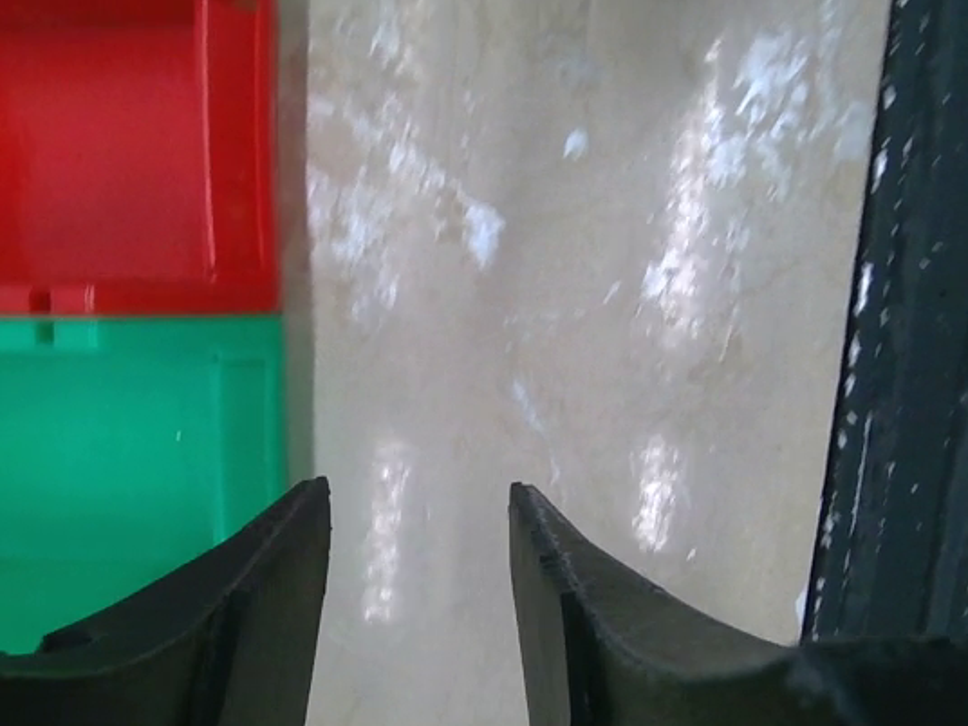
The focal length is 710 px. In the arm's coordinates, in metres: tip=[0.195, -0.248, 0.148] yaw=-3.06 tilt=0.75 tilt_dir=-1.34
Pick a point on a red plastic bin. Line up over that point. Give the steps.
Red plastic bin: pixel (73, 94)
Where the gripper would land: (476, 407)
Gap right in the picture ≈ -0.161 m
Gap up in the picture ≈ 0.124 m
Picture right, in the arm's axes = (cos(yaw), sin(yaw)) = (cos(-3.06), sin(-3.06)) = (-0.997, -0.082)
Picture up, in the arm's axes = (-sin(yaw), cos(yaw)) = (0.082, -0.997)
Move = gap right * picture right + gap up * picture up = -0.161 * (-0.997, -0.082) + 0.124 * (0.082, -0.997) = (0.171, -0.110) m
Target = tip + move = (0.195, -0.248) + (0.171, -0.110) = (0.366, -0.358) m
Length of the move = sqrt(0.171^2 + (-0.110)^2) = 0.203 m
Lined up before the move (within 0.02 m)? 0.203 >= 0.02, so no
